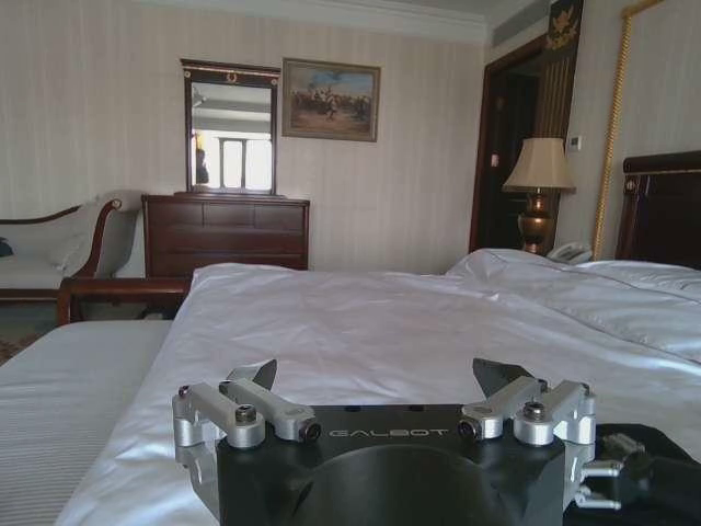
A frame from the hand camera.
Q1. What is the distance between the camera and the surface at x=128, y=47? Tell me briefly.
A1. 3.17 m, roughly.

Q2. What's the depth of the surface at x=500, y=50 in this frame? Answer in a sentence.
A2. The camera is 3.53 m from the surface at x=500, y=50.

Q3. What is the depth separation between the surface at x=72, y=350 and the surface at x=491, y=194, the farther of the two? Tell me briefly.
A3. by 2.53 m

Q4. Of the surface at x=381, y=179 and the surface at x=134, y=201, which sits deeper in the scene? Answer in a sentence.
A4. The surface at x=381, y=179 sits farther back.

Q5. Measure the straight-line distance from the surface at x=500, y=50 to the surface at x=381, y=179. Tell me briefly.
A5. Close to 1.41 m.

Q6. How much distance lies between the surface at x=134, y=201 and the surface at x=72, y=350, point to point? Answer in a sentence.
A6. They're about 1.79 m apart.

Q7. Find the real distance, not the image one, between the surface at x=491, y=194 and the surface at x=555, y=367. Tell me briefly.
A7. Looks like 3.18 m.

